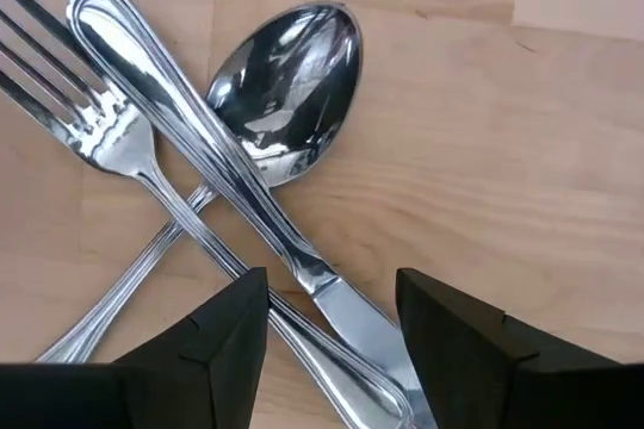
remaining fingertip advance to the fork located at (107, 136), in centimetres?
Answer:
That'd be 1.8 centimetres.
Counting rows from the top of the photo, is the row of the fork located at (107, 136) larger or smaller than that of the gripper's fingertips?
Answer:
The row number is smaller for the fork located at (107, 136).
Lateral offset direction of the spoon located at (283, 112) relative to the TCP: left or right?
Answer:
The answer is left.
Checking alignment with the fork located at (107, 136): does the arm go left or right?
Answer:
Should be left.
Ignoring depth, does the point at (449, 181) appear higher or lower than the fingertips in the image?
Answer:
In the image, the point at (449, 181) appears higher than the fingertips.
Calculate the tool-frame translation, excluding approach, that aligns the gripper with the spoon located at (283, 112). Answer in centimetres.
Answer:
Move 1.4 centimetres to the left and 4.6 centimetres up.
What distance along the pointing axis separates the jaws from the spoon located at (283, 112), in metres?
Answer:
0.016 metres along the approach axis.
